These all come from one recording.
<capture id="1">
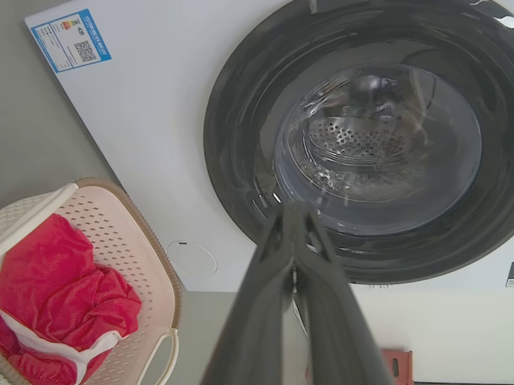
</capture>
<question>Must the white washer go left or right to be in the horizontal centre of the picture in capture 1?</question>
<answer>right</answer>
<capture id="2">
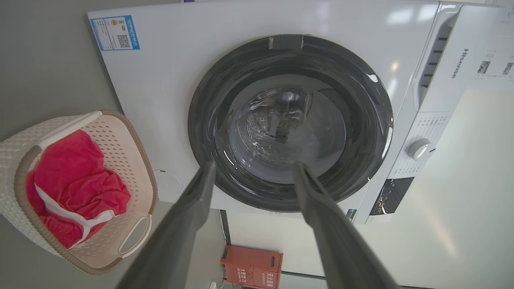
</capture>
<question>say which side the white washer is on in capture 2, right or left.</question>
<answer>right</answer>
